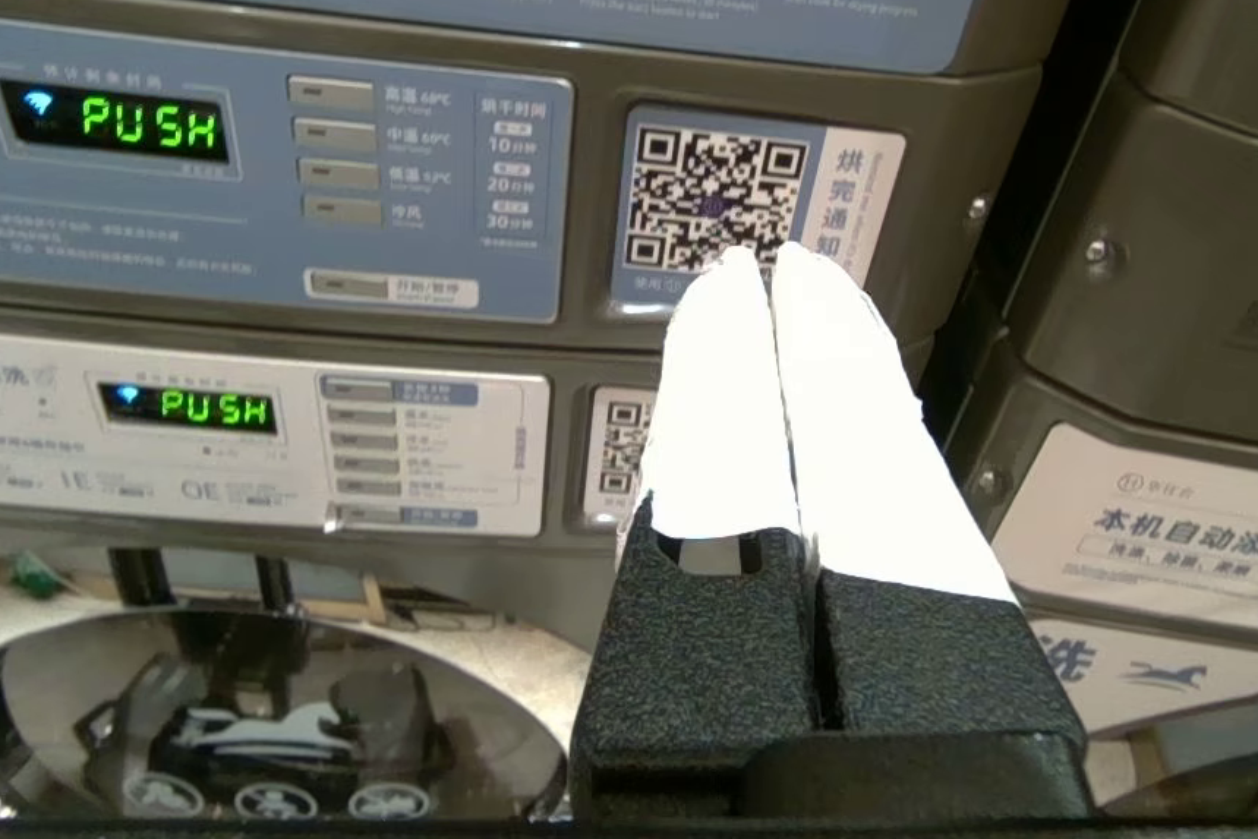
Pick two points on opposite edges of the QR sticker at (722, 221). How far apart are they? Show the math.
True span ~ 10.0 cm
Endpoints: (619, 209), (878, 239)
Apparent span = sqrt((878 - 619)**2 + (239 - 209)**2) = 261 px
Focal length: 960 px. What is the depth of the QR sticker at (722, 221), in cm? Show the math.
Depth = focal length * true span / apparent span = 960 * 10.0 / 261 = 36.8 cm
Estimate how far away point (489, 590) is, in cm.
49.1
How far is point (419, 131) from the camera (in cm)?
32.1
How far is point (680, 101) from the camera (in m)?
0.32
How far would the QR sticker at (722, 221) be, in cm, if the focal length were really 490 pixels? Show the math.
Depth = focal length * true span / apparent span = 490 * 10.0 / 261 = 18.8 cm
